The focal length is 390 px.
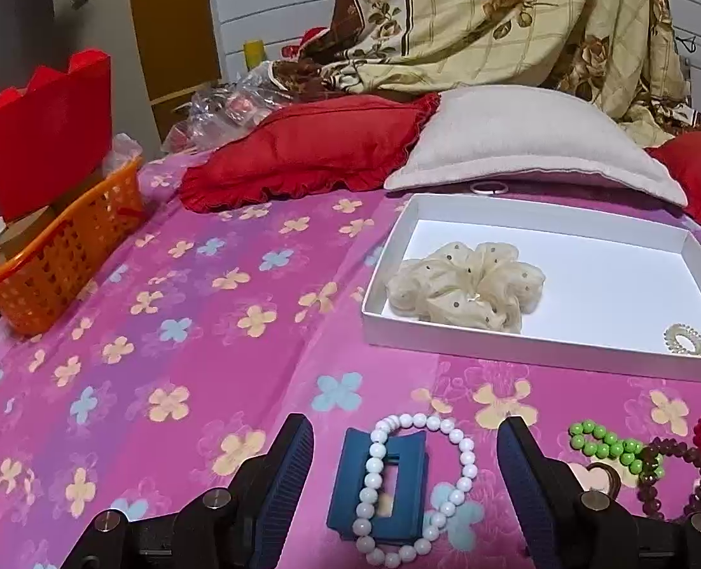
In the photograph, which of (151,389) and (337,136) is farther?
(337,136)

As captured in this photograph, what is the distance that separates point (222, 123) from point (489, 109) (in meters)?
0.624

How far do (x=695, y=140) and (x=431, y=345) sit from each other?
65.2cm

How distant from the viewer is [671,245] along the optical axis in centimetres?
34.2

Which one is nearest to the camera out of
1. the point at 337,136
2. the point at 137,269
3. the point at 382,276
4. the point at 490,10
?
the point at 382,276

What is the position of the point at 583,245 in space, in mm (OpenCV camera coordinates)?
(251, -50, 373)

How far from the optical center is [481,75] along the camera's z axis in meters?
0.795

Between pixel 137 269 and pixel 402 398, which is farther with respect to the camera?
pixel 137 269

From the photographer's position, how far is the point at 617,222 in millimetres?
361

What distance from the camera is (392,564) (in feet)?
0.530

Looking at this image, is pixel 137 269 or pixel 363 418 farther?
pixel 137 269

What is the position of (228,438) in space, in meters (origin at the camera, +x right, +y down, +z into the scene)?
(-0.088, 0.104, 0.249)

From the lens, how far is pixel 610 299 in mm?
301

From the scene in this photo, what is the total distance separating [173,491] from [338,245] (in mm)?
293

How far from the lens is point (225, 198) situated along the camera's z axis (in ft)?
1.845

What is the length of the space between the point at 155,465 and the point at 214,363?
10.0cm

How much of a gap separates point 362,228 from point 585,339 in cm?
26.3

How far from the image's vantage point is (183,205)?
0.601 m

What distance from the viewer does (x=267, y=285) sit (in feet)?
1.270

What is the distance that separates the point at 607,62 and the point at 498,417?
1038mm

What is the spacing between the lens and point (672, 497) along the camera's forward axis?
6.05 inches

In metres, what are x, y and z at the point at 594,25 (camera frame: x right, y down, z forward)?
(0.579, -0.696, 0.696)

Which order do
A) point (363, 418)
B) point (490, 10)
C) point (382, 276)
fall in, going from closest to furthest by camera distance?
point (363, 418) < point (382, 276) < point (490, 10)
